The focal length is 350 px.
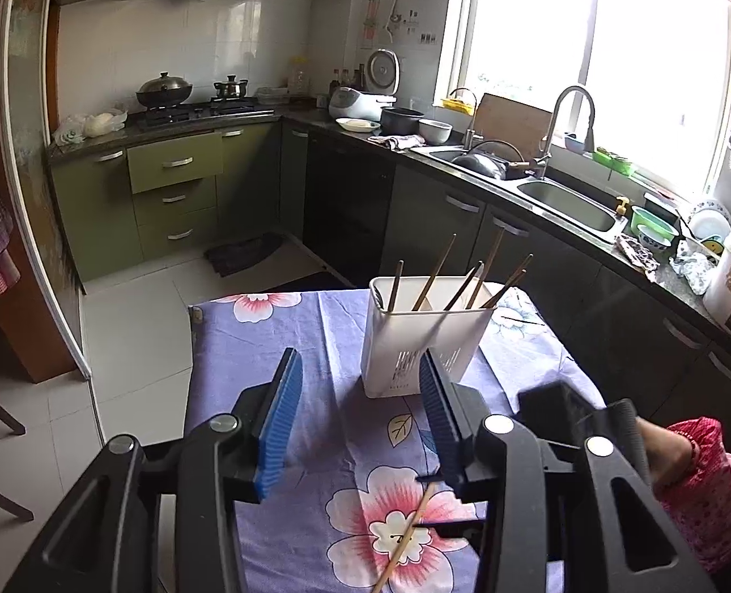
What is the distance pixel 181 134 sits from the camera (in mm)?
1358

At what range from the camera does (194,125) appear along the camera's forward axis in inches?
54.76

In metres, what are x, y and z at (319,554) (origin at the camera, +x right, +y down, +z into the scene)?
(-0.045, 0.264, 0.281)

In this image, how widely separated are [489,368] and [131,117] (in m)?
2.167

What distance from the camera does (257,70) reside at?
1899 millimetres

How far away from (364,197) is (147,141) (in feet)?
3.497

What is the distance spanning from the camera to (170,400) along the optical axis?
1.142 metres

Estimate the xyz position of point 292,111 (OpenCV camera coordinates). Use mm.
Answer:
(-418, -1060, 1771)

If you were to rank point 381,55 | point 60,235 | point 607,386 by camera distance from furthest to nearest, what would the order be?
1. point 381,55
2. point 60,235
3. point 607,386

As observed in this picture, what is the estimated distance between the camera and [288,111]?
1757 millimetres

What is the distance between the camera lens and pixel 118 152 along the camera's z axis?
120.6cm

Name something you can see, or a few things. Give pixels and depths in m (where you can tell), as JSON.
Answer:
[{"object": "white holder", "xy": [420, 344]}, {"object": "flowered tablecloth", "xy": [261, 350], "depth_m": 0.495}]

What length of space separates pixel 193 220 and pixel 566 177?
6.080 ft

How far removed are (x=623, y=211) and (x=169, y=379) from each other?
1.866 meters

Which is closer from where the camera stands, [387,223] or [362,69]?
[387,223]

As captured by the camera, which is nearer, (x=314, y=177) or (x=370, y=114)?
(x=370, y=114)

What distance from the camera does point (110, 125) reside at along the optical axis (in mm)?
1266

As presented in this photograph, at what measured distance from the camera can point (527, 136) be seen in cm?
127.4
